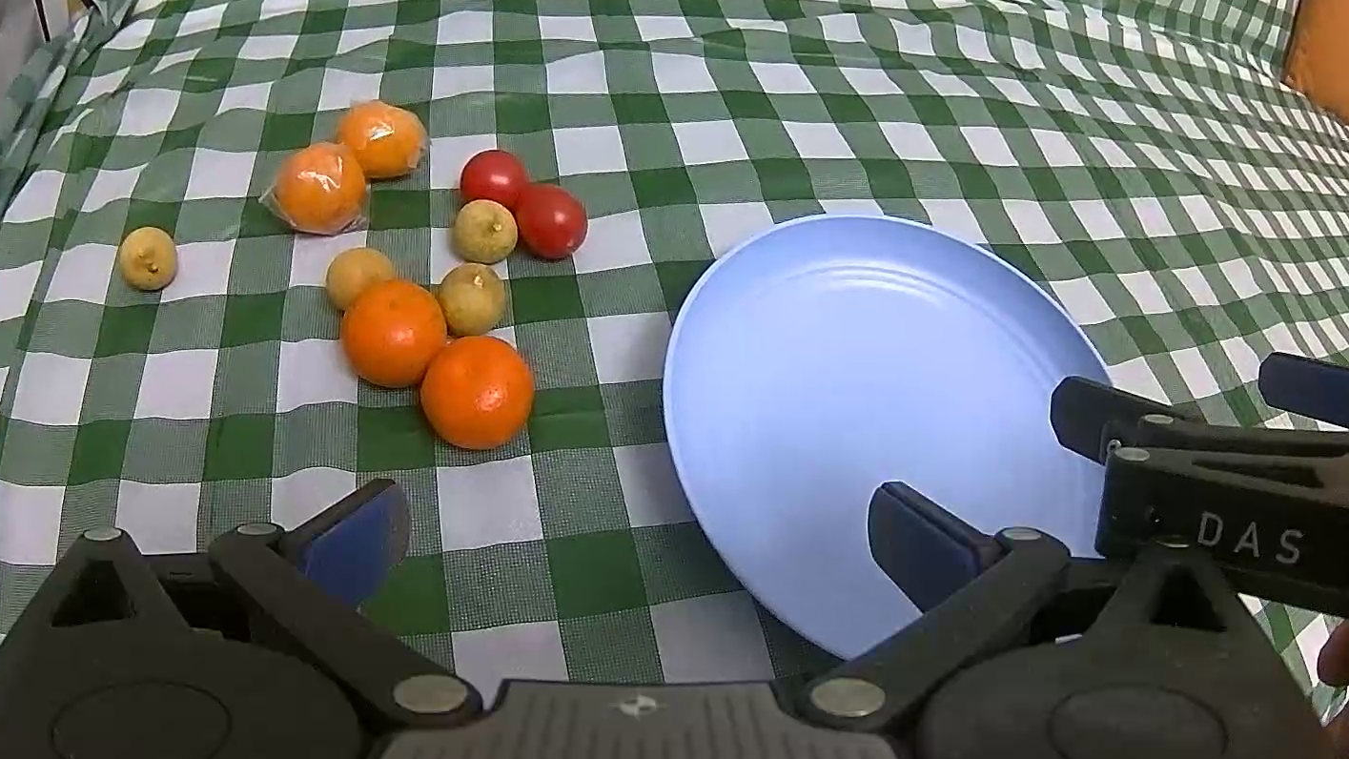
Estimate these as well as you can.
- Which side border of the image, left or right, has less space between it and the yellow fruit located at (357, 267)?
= left
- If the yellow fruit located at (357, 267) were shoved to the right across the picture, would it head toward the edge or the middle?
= the middle
